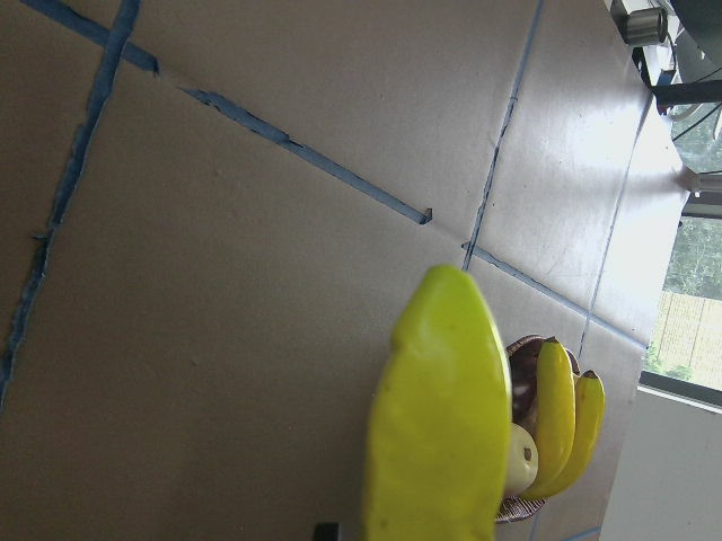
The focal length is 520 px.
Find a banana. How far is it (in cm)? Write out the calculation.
Location: (440, 423)
Endpoints: (374, 400), (510, 411)
Size in pixels = √((510 − 374)² + (411 − 400)²) = 136 px
Actual size ≈ 4.3 cm
Depth = focal length × actual size / size in pixels = 520 × 4.3 / 136 = 16.4 cm
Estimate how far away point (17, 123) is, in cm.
25.6
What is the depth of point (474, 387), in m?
0.163
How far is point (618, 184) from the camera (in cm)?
86.5
